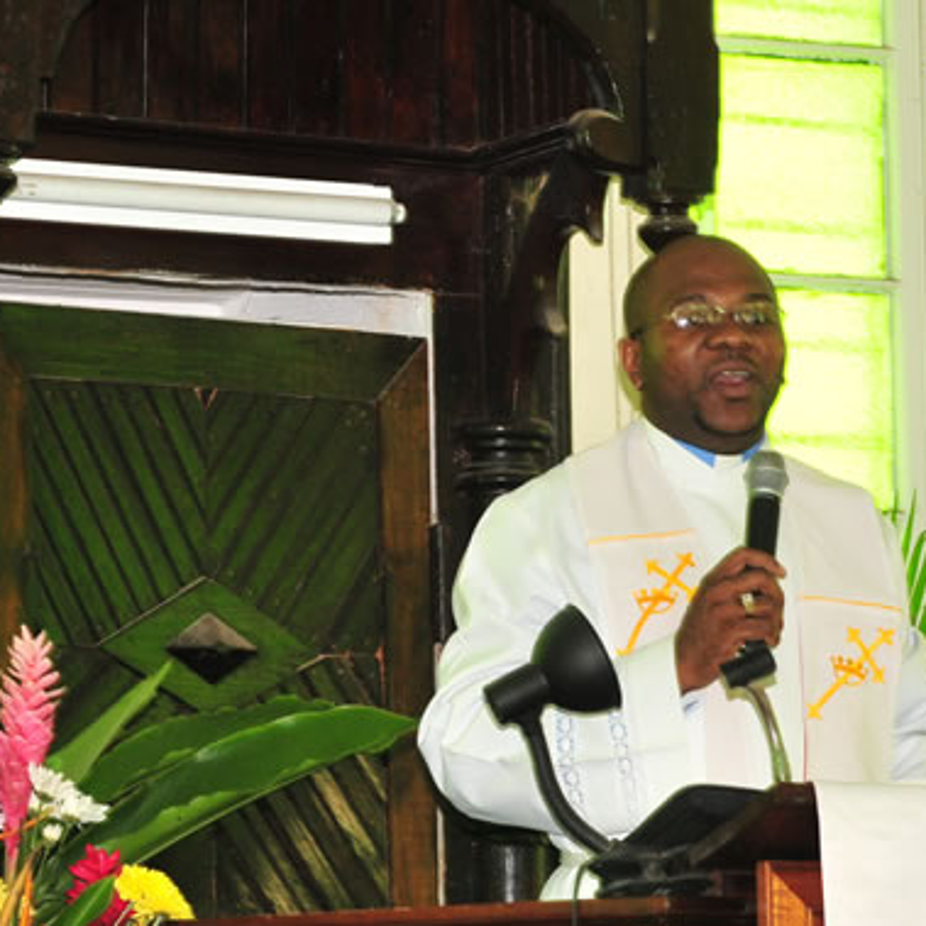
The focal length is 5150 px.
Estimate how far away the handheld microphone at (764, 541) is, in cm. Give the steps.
Edge pixels: (774, 450), (749, 687)
True span across the view ≈ 32.2 cm
Span in the image = sqrt((774 - 749)^2 + (687 - 450)^2) = 238 px
Distance from the camera = focal length * true span / span in the image = 5150 * 32.2 / 238 = 696.8 cm
